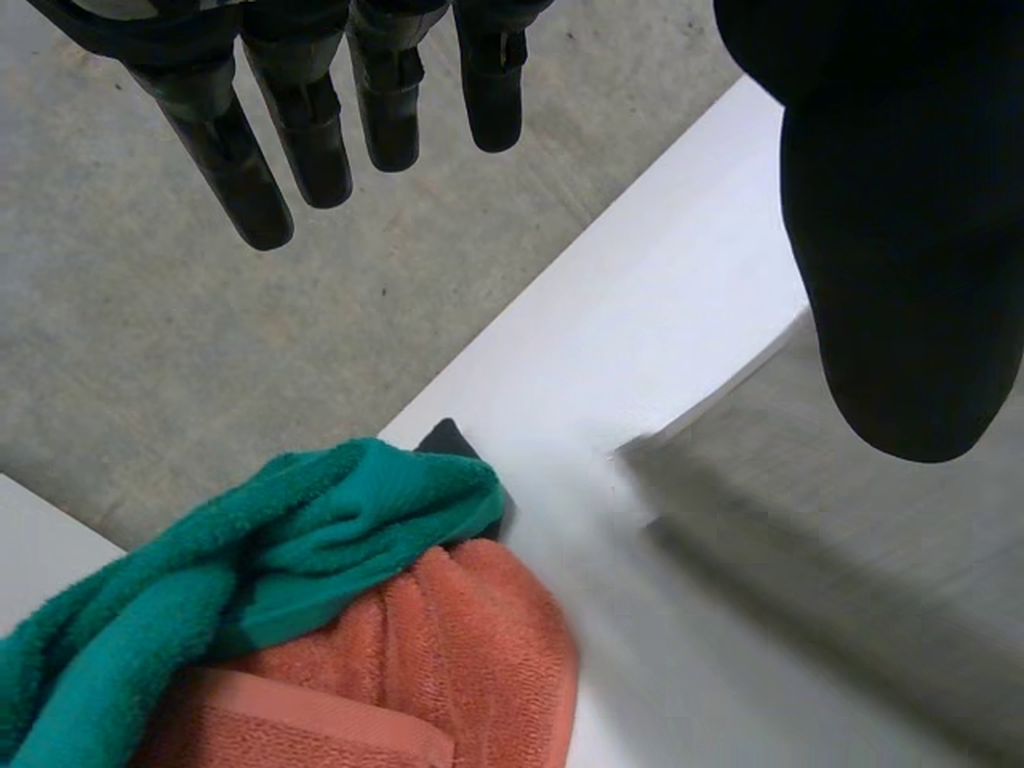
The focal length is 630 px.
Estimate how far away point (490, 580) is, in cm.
28.9
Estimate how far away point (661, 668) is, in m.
0.229
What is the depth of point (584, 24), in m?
0.618
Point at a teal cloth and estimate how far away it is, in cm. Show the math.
Location: (268, 560)
Opposite edges: (183, 519), (265, 645)
Size in the image = sqrt((265 - 183)^2 + (645 - 519)^2) = 150 px
Actual size: about 6.7 cm
Distance = focal length * actual size / size in the image = 630 * 6.7 / 150 = 28.1 cm
